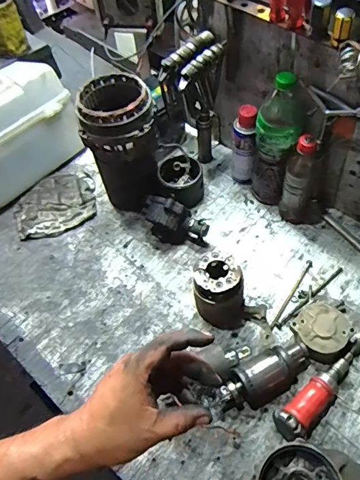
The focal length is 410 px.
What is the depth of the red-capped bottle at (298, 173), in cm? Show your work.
Opposite edges: (308, 134), (290, 223)
Real size ≈ 16.3 cm
Apparent size = √((308 - 290)² + (223 - 134)²) = 91 px
Distance from the camera = focal length × real size / apparent size = 410 × 16.3 / 91 = 73.4 cm
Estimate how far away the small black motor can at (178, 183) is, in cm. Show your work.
Opposite edges: (186, 153), (186, 207)
Real size ≈ 10.8 cm
Apparent size = 207 - 153 = 54 px
Distance from the camera = focal length × real size / apparent size = 410 × 10.8 / 54 = 82.0 cm
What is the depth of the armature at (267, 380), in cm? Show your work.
Opposite edges: (215, 403), (308, 352)
Real size ≈ 15.7 cm
Apparent size = √((308 - 215)² + (403 - 352)²) = 106 px
Distance from the camera = focal length × real size / apparent size = 410 × 15.7 / 106 = 60.7 cm
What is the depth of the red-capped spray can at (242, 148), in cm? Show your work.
Opposite edges: (245, 103), (241, 184)
Real size ≈ 15.6 cm
Apparent size = √((245 - 241)² + (184 - 103)²) = 81 px
Distance from the camera = focal length × real size / apparent size = 410 × 15.6 / 81 = 79.0 cm
